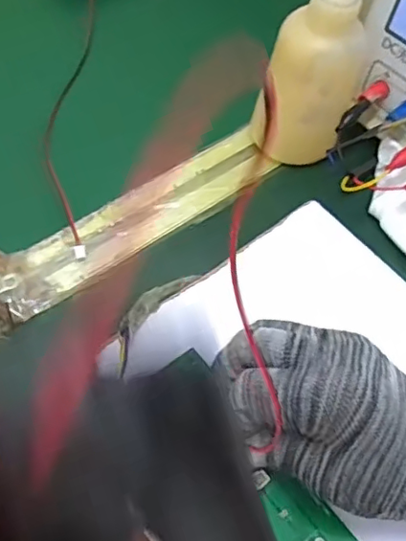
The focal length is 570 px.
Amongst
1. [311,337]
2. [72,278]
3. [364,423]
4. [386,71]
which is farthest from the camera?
[386,71]

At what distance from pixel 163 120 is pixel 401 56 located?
1.149ft

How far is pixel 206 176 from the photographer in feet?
1.35

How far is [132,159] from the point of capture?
0.69 m

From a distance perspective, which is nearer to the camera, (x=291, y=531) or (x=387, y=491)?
(x=387, y=491)

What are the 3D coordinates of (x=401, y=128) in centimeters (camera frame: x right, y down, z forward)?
(14.1, -10.0, 41.3)

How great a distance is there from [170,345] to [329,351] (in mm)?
100

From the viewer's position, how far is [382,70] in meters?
0.41

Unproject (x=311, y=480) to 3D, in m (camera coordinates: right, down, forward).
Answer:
(0.048, 0.093, 0.254)

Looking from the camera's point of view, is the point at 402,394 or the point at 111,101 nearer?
the point at 402,394

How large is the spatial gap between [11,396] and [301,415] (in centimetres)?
25.5

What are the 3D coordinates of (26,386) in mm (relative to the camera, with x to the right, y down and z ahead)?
(-134, 88, 425)

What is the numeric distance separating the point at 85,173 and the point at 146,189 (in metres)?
0.29

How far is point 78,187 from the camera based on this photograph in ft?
2.18

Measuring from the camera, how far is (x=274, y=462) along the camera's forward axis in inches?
10.62

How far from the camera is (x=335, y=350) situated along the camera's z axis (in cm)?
25.1

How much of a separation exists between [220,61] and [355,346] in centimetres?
49.7

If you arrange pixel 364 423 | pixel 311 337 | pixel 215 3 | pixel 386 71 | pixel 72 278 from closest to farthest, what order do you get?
pixel 364 423, pixel 311 337, pixel 72 278, pixel 386 71, pixel 215 3

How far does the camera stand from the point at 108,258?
36.6cm

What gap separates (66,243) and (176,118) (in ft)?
1.20

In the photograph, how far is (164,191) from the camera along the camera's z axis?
0.40 meters

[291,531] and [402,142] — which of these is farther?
[402,142]

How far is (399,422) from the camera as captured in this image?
0.24 metres
